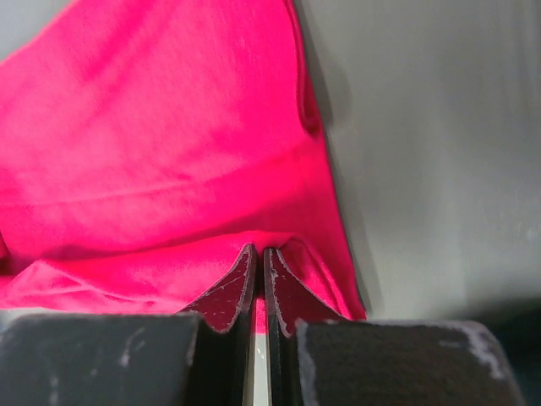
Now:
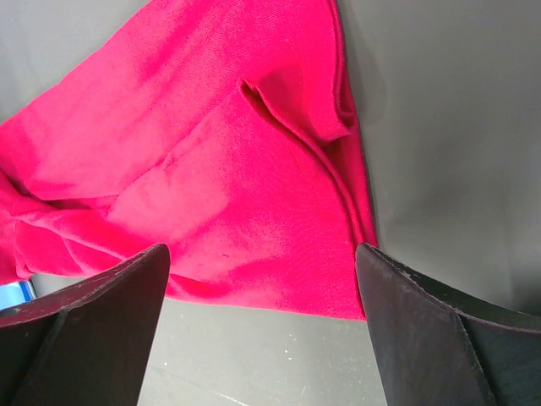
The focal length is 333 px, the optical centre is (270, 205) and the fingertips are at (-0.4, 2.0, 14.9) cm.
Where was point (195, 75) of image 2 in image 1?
[145, 77]
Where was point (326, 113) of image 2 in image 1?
[291, 121]
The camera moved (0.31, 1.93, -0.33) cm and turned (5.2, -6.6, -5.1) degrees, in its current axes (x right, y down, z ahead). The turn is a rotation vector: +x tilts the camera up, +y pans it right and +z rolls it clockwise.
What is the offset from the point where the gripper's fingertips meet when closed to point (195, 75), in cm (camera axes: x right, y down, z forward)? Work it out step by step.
In image 1: (145, 77)
Lens distortion: small
With the camera's turn undone = (145, 77) rotated by (-5.2, 6.6, 5.1) degrees = (200, 106)
Shift in y = 106 − 75 = 31 px
Pixels from centre = 106 − 205 = -99 px
Depth = (focal length × move down − pixels from centre × move ahead) / shift = (333 × 1.93 − (-99) × (-0.33)) / 31 = (642.69 − 32.67) / 31 = 610.02 / 31 = 19.7 cm
Right of the camera = (x − centre x) × depth / focal length = (195 − 270) × 19.7 / 333 = -4.4 cm
Down from the camera = (y − centre y) × depth / focal length = (75 − 205) × 19.7 / 333 = -7.7 cm
Offset = (right, down, depth) − fingertips = (-4.4, -7.7, 19.7) − (-0.4, 2.0, 14.9) = (-4.0, -9.7, 4.8) cm
Between the fingers? no
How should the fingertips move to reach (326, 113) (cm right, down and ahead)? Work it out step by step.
In image 1: (291, 121)
Lens distortion: small
With the camera's turn undone = (291, 121) rotated by (-5.2, 6.6, 5.1) degrees = (335, 155)
Shift in y = 155 − 113 = 42 px
Pixels from centre = 155 − 205 = -50 px
Depth = (focal length × move down − pixels from centre × move ahead) / shift = (333 × 1.93 − (-50) × (-0.33)) / 42 = (642.69 − 16.5) / 42 = 626.19 / 42 = 14.9 cm
Right of the camera = (x − centre x) × depth / focal length = (326 − 270) × 14.9 / 333 = 2.5 cm
Down from the camera = (y − centre y) × depth / focal length = (113 − 205) × 14.9 / 333 = -4.1 cm
Offset = (right, down, depth) − fingertips = (2.5, -4.1, 14.9) − (-0.4, 2.0, 14.9) = (2.9, -6.1, 0.0) cm
Between the fingers? no
